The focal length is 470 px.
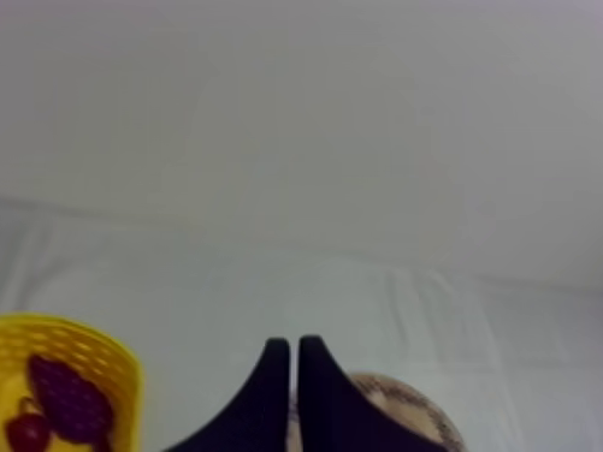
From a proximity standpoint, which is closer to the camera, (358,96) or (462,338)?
(358,96)

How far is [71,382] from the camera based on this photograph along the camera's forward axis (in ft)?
1.499

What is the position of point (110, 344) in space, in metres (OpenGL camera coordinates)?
(-0.203, -0.126, -0.454)

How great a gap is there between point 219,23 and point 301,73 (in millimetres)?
122

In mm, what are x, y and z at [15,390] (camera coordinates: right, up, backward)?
(-321, -185, -428)

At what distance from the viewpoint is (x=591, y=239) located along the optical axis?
87.4 cm

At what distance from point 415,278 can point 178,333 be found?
0.446 m

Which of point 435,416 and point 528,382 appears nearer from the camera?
point 435,416

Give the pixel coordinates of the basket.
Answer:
[114, 368]

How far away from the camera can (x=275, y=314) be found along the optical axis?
0.687 metres

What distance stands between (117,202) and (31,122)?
0.181 metres

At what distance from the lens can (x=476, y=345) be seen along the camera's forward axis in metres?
0.767

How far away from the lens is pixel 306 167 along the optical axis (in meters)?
0.663

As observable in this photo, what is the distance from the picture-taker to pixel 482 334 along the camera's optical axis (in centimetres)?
79.0

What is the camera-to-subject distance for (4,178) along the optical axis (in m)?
0.600

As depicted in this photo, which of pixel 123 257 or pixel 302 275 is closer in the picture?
pixel 123 257

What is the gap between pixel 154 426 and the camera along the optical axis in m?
0.500

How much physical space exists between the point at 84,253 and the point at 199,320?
200mm
